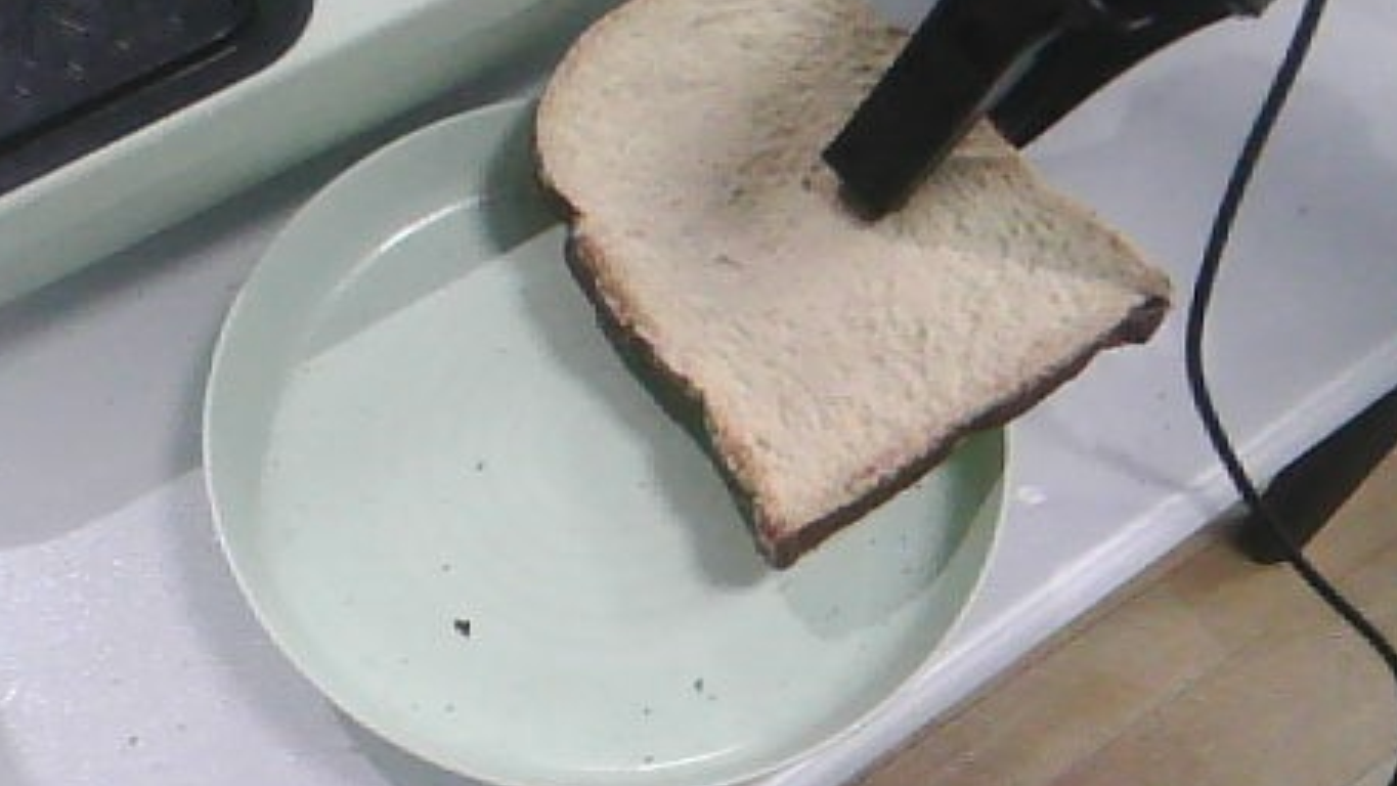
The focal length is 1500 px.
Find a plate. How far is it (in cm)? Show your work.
Pixel: (471, 529)
Opposite edges: (251, 276), (870, 714)
Apparent size = sqrt((870 - 251)^2 + (714 - 276)^2) = 758 px
Actual size: about 17.6 cm
Depth = focal length * actual size / apparent size = 1500 * 17.6 / 758 = 34.8 cm
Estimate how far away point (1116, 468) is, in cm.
36.9
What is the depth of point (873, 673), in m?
0.338
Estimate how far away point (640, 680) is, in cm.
33.9
